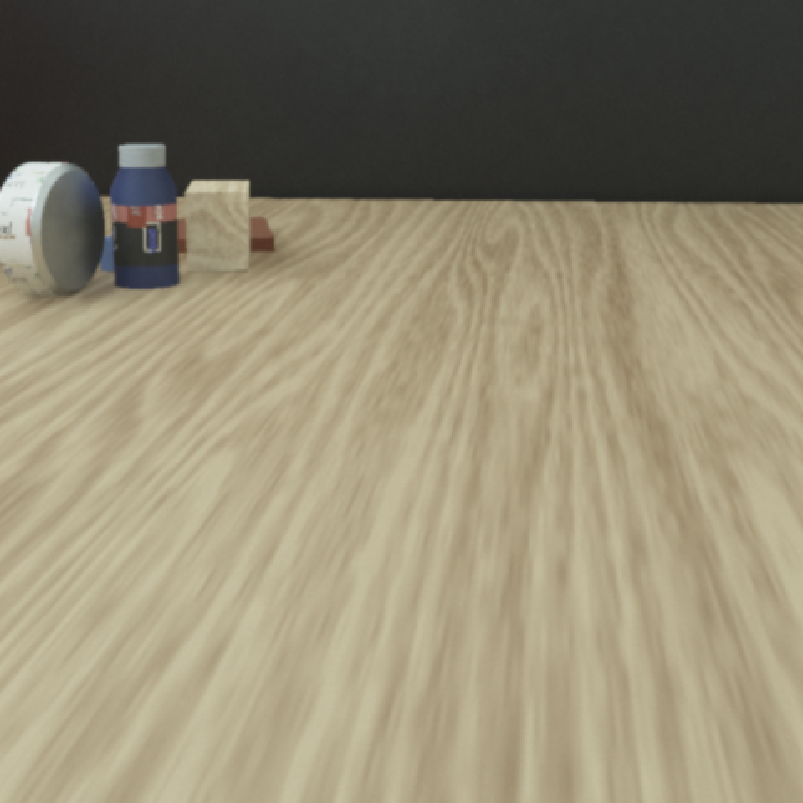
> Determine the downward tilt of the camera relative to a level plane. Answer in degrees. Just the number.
15
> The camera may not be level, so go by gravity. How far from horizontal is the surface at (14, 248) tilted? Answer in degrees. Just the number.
81
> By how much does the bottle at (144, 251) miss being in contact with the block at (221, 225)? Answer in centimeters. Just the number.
3
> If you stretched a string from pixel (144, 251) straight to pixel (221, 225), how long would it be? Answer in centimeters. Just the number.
9
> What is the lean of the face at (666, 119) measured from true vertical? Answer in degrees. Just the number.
0
